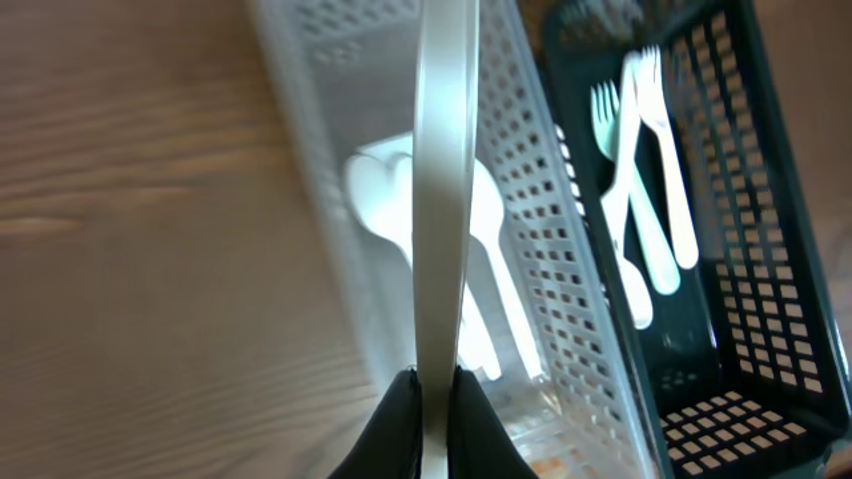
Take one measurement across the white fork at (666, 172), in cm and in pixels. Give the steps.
Physical size ≈ 15.8 cm
Opposite edges: (644, 52), (685, 268)
Size in pixels = √((685 − 644)² + (268 − 52)²) = 220 px
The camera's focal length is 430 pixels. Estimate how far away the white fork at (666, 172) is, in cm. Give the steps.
Depth = focal length × physical size ÷ size in pixels = 430 × 15.8 ÷ 220 = 30.9 cm
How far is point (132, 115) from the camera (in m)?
0.283
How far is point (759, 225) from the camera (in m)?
0.272
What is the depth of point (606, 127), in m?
0.310
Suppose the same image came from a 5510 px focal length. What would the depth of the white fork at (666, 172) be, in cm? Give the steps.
Depth = focal length × physical size ÷ size in pixels = 5510 × 15.8 ÷ 220 = 395.7 cm
